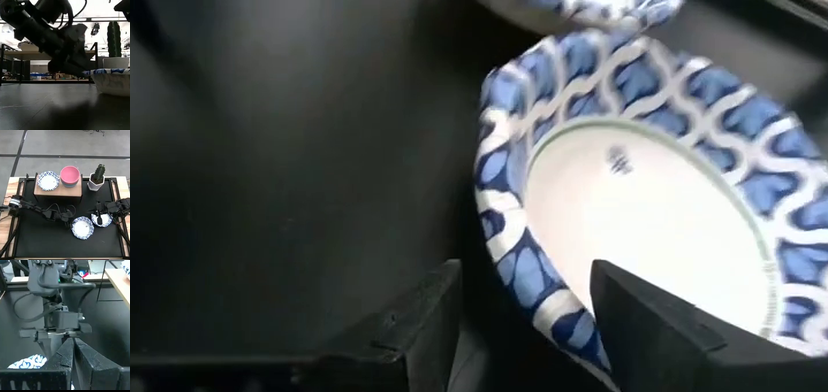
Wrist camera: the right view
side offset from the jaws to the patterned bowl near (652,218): 7 cm right
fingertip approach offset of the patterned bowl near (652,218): 8 cm
